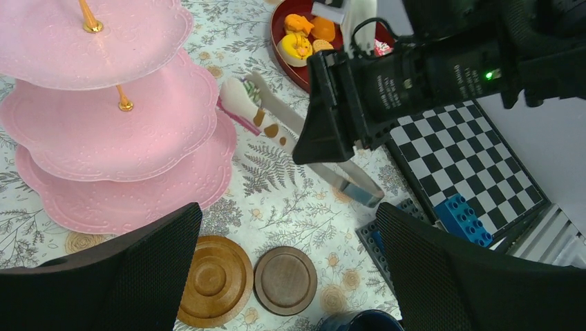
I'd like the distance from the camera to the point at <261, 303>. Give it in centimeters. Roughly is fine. Depth: 38cm.
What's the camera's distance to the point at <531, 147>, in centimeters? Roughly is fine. That's 65cm.
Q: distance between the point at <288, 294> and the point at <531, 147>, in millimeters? I get 625mm.
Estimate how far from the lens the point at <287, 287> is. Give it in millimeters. Roughly 397mm from the viewpoint.
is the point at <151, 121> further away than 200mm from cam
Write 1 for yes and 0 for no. 1
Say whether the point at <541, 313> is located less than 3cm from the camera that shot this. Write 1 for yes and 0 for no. 0
